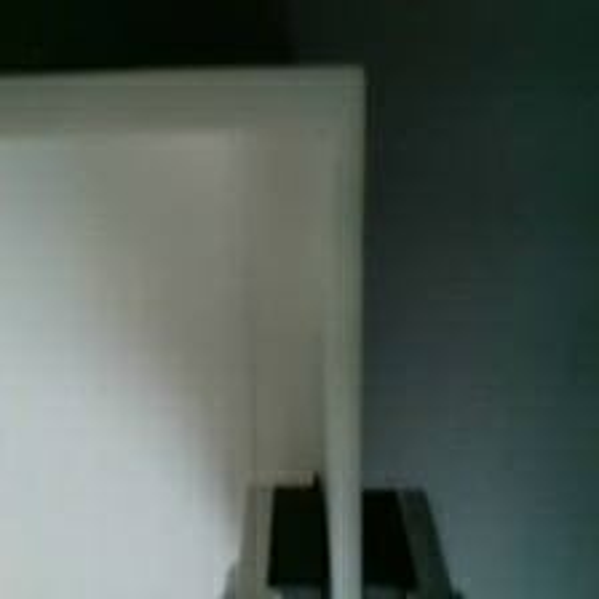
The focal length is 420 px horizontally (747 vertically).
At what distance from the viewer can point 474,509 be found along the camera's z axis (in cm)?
19.8

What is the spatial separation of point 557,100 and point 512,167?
0.075ft

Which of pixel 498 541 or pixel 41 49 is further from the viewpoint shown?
pixel 498 541

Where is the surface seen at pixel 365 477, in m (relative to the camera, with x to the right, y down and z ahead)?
(0.028, 0.047, 0.192)

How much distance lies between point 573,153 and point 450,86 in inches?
2.17

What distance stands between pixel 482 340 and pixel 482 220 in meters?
0.030

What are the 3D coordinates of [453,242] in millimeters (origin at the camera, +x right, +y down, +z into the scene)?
(63, -13, 179)

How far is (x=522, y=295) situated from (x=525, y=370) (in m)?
0.020

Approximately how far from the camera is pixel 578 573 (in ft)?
0.671

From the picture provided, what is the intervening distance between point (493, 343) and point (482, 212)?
3.4 cm

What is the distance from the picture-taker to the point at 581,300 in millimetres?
186

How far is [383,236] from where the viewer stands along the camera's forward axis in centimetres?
17.6

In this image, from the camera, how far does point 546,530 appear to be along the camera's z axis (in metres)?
0.201

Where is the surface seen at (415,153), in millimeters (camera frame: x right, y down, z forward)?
(46, -32, 173)

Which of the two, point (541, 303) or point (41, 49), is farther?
point (541, 303)

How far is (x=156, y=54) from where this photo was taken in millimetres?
162

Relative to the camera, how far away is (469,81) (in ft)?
0.559

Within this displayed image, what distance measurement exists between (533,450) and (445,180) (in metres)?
0.084

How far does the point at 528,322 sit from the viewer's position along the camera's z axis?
18.7 cm

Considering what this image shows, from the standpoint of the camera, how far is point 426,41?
0.550 ft

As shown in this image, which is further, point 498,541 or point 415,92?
point 498,541
